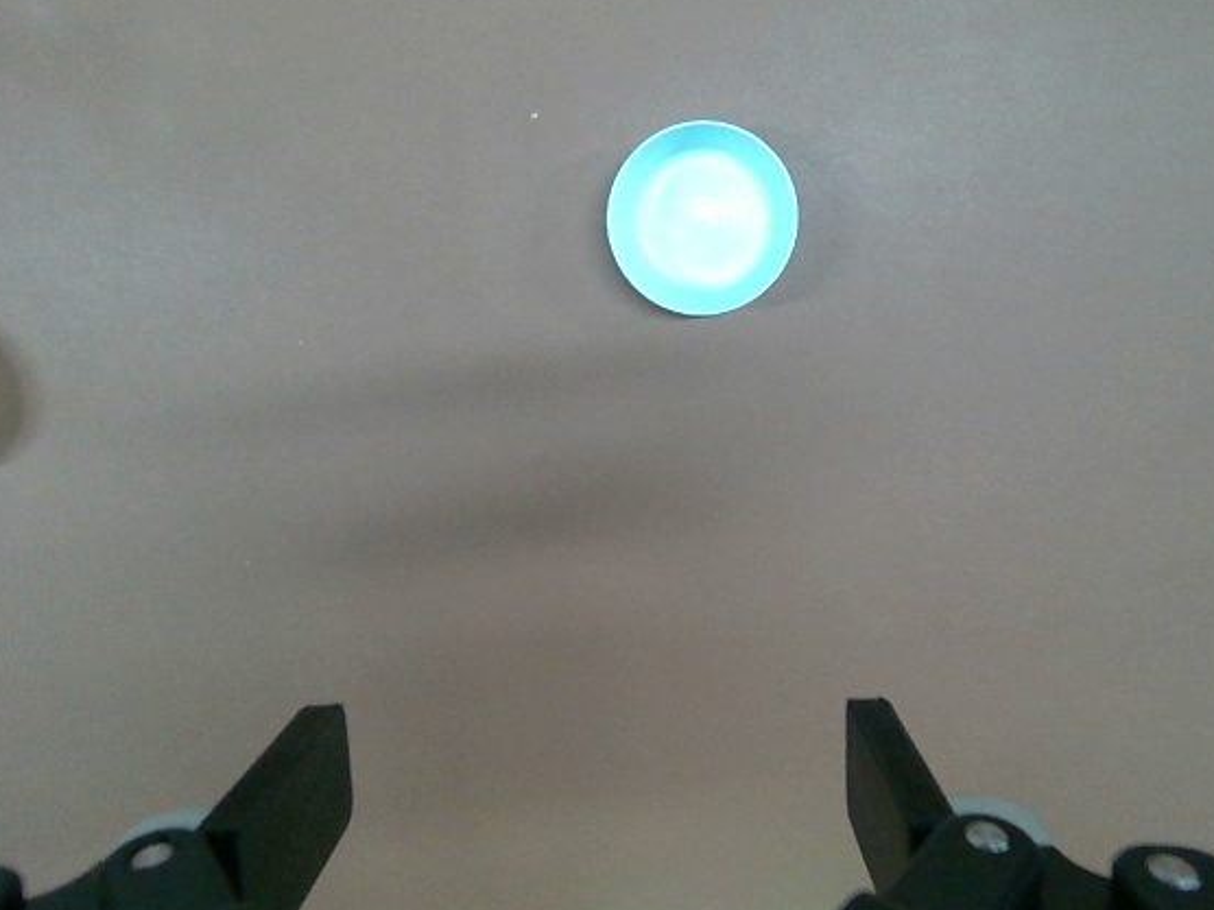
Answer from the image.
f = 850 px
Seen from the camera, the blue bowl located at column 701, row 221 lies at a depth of 57.0 cm.
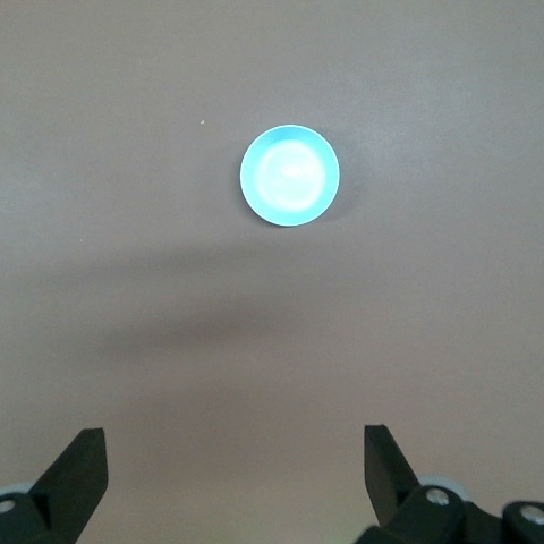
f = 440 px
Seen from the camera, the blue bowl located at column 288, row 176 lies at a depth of 56.9 cm.
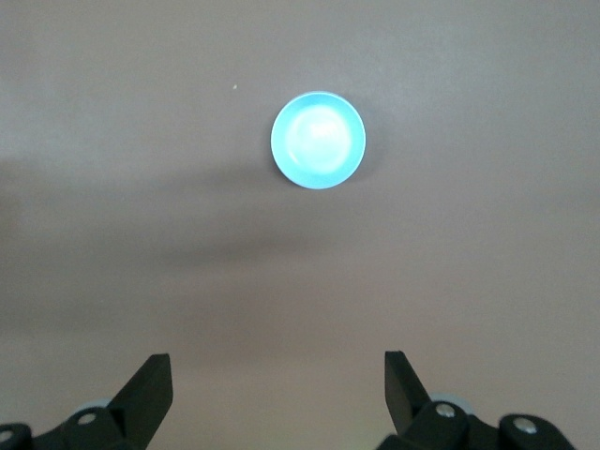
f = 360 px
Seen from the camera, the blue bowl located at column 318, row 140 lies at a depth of 49.7 cm.
